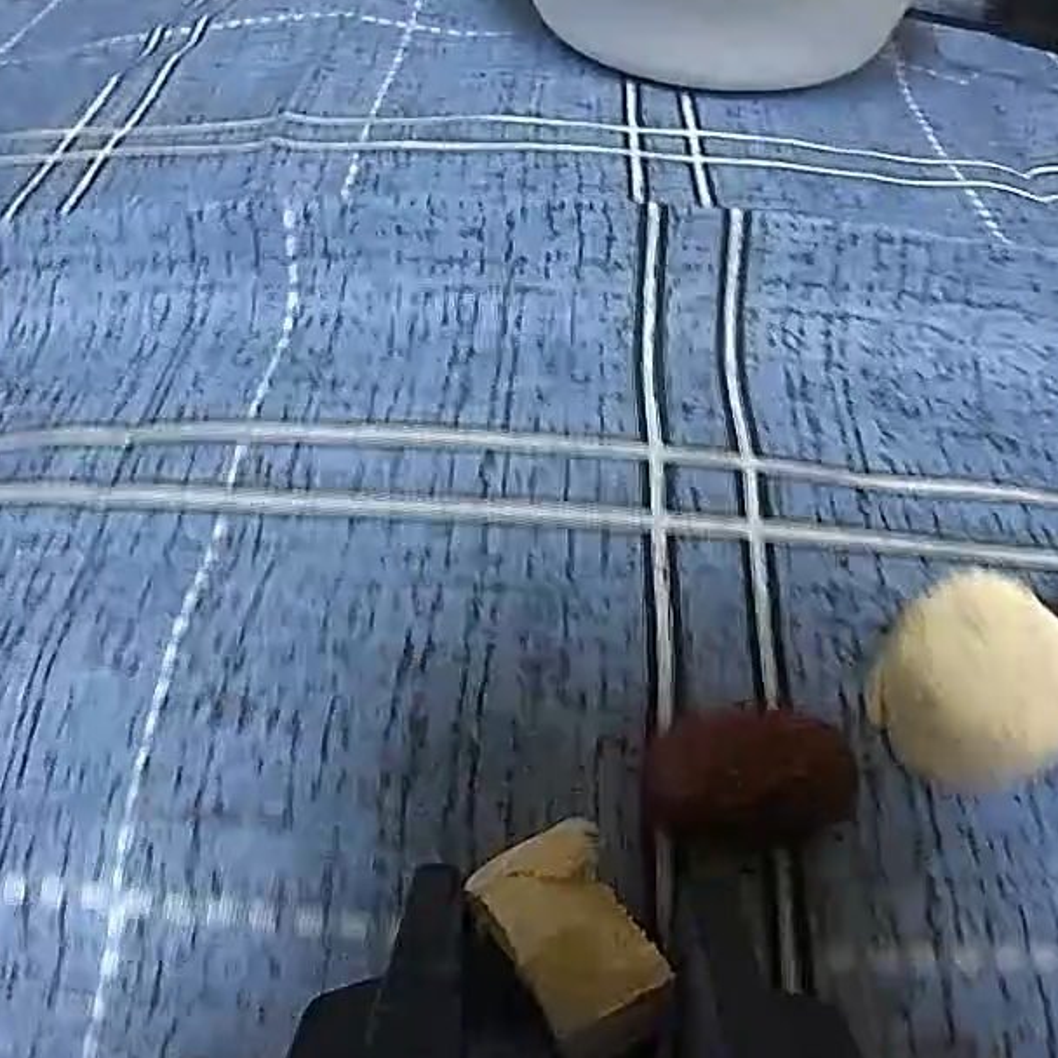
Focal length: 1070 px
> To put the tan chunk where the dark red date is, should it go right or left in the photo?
right
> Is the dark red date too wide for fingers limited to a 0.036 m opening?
no
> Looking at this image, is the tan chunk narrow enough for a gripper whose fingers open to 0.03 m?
yes
